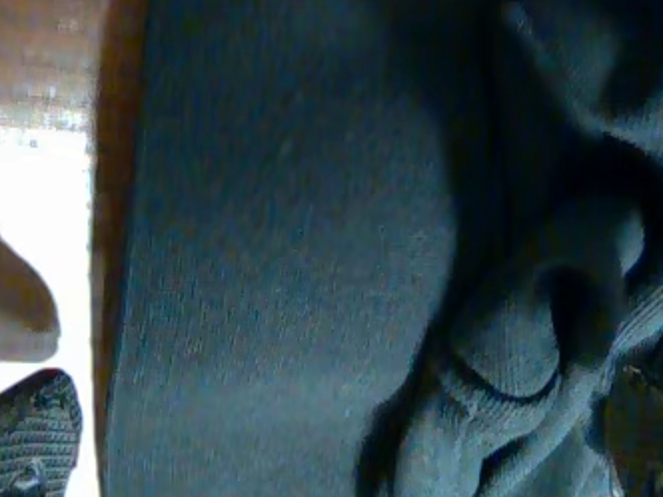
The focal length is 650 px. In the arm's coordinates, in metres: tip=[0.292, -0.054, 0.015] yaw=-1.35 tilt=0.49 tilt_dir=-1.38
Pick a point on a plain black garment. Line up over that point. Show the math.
Plain black garment: pixel (556, 142)
Where the gripper would land: (296, 337)
Gap right in the image ≈ 0.042 m
Gap up in the image ≈ 0.031 m
Image right, in the arm's axes = (cos(yaw), sin(yaw)) = (cos(-1.35), sin(-1.35)) = (0.219, -0.976)
Image up, in the arm's axes = (-sin(yaw), cos(yaw)) = (0.976, 0.219)
Move = gap right × image right + gap up × image up = 0.042 × (0.219, -0.976) + 0.031 × (0.976, 0.219) = (0.039, -0.034) m
Target = tip + move = (0.292, -0.054) + (0.039, -0.034) = (0.331, -0.088) m
Distance to move = √(0.039² + (-0.034)²) = 0.052 m
Lined up already (within 0.02 m)? 0.052 ≥ 0.02, so no
